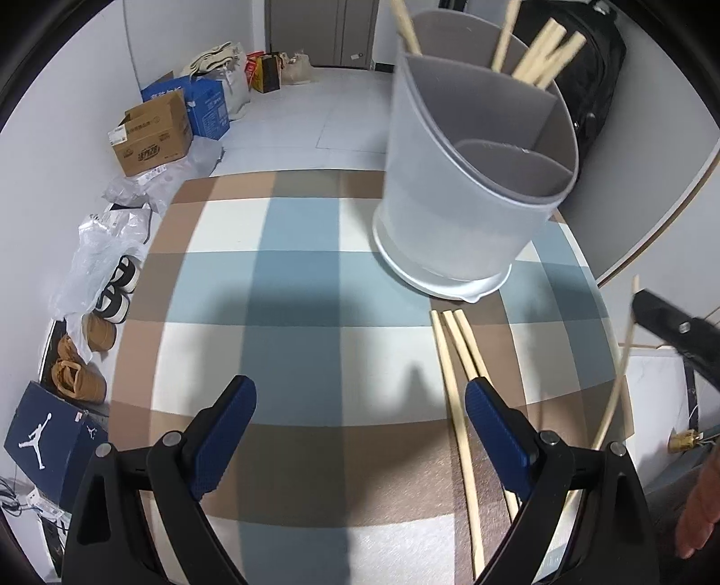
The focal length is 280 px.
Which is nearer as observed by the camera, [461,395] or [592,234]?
[461,395]

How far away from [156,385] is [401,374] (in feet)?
0.537

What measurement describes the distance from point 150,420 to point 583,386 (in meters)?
0.326

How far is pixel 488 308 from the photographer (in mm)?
195

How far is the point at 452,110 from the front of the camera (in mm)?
120

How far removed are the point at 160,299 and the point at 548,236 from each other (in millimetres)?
369

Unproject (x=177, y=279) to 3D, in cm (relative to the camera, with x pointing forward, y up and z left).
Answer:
(18.1, 2.1, 14.0)

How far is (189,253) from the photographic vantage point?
19.3 centimetres

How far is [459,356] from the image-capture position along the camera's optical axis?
17.5cm

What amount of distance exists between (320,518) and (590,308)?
0.950 ft

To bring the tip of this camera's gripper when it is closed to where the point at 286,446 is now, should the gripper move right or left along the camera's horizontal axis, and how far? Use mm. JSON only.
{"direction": "left", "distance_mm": 42}

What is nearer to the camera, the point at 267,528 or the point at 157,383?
the point at 267,528

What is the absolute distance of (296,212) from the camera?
22.2 cm

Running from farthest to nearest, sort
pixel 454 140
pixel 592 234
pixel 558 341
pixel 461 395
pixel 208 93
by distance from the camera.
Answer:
1. pixel 208 93
2. pixel 592 234
3. pixel 558 341
4. pixel 461 395
5. pixel 454 140

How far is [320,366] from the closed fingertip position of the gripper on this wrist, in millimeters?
42

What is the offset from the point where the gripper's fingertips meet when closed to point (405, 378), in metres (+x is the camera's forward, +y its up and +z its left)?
(0.036, -0.009, -0.028)

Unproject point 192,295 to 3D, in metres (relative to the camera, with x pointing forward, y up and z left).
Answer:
(0.177, 0.008, 0.122)

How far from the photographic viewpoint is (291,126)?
1.038 metres

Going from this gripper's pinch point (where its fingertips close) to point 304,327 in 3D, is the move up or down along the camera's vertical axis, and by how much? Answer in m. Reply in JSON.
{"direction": "up", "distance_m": 0.021}

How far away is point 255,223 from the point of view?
213mm

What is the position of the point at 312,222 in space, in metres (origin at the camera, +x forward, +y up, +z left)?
(0.219, 0.070, 0.039)

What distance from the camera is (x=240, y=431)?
0.089 meters

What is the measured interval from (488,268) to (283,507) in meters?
0.188

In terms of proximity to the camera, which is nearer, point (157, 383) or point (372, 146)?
point (157, 383)

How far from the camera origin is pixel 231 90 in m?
0.906

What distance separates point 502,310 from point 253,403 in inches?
7.25

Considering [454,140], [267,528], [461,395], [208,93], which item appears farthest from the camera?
[208,93]
